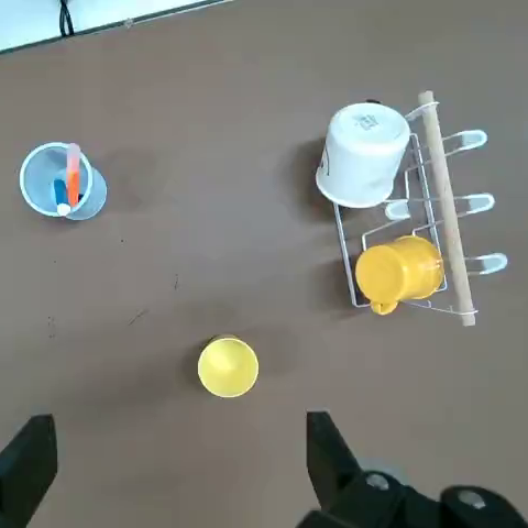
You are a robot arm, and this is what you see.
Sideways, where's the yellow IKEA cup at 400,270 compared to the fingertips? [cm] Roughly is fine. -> right 21 centimetres
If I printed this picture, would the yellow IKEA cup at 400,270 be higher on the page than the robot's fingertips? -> yes
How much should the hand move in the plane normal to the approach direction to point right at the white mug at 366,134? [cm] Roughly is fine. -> right 18 centimetres / up 16 centimetres
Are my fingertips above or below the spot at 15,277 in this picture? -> below
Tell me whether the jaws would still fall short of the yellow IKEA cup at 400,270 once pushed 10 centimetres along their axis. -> yes
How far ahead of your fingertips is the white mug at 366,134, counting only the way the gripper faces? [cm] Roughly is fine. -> 32 centimetres
